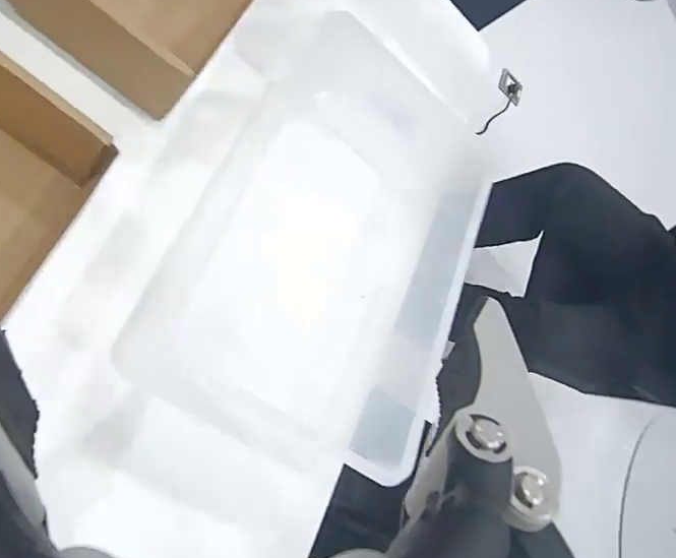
Question: Looking at this photo, what's the depth of the spot at x=512, y=150, in meters? Just the number.
Answer: 2.05

Question: Looking at this photo, what's the depth of the spot at x=626, y=193, in meters? Just the number.
Answer: 2.59

Question: Looking at this photo, what's the depth of the spot at x=447, y=550, in meters? Just the number.
Answer: 0.08

Question: Looking at this photo, what's the depth of the spot at x=605, y=89, in meters? Just the number.
Answer: 2.68

Question: Looking at this photo, what's the depth of the spot at x=187, y=451, in meters? Just the number.
Answer: 0.34

